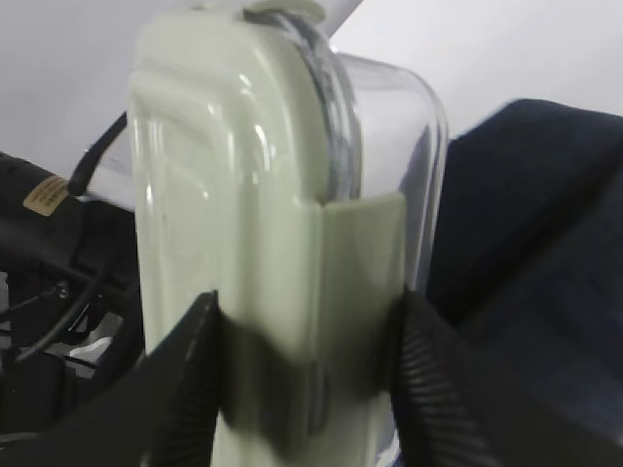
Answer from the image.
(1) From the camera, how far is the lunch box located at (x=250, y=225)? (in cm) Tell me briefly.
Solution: The lunch box located at (x=250, y=225) sits 9.2 cm from the camera.
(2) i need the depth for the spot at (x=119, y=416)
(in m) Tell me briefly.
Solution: The spot at (x=119, y=416) appears at a camera distance of 0.070 m.
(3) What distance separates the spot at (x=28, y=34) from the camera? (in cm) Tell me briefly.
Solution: The spot at (x=28, y=34) sits 53.6 cm from the camera.
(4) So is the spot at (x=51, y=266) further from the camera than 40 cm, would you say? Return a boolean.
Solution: false
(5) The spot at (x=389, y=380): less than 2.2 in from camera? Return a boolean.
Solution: false
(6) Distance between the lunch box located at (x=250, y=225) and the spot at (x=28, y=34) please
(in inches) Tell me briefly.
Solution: The lunch box located at (x=250, y=225) and the spot at (x=28, y=34) are 22.8 in apart.
